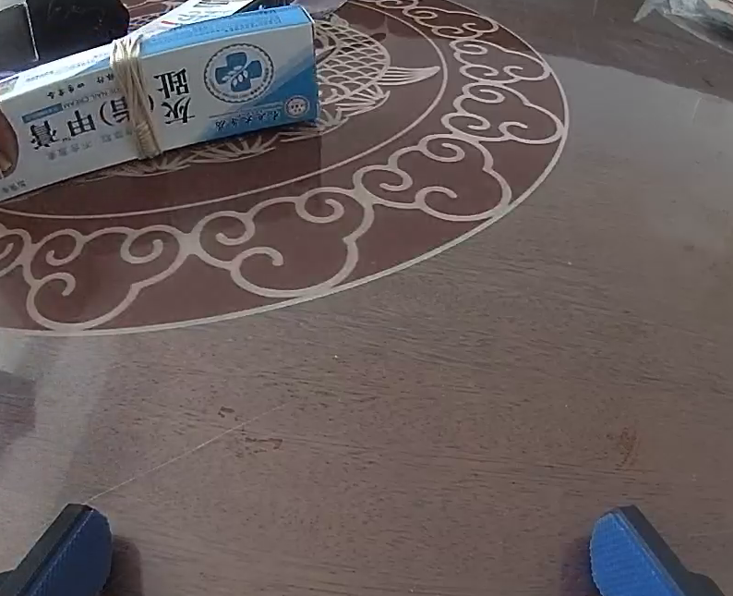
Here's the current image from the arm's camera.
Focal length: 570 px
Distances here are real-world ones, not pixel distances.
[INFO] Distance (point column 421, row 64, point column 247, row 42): 10.4 centimetres.
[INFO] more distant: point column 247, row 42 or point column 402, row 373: Point column 247, row 42.
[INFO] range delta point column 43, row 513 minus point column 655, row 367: -3.2 centimetres.
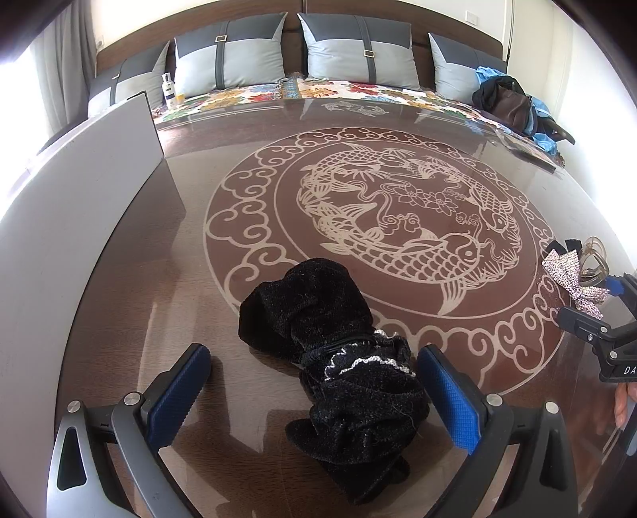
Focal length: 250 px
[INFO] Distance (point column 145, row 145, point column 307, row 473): 32.3 centimetres.
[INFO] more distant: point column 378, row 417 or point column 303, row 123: Point column 303, row 123.
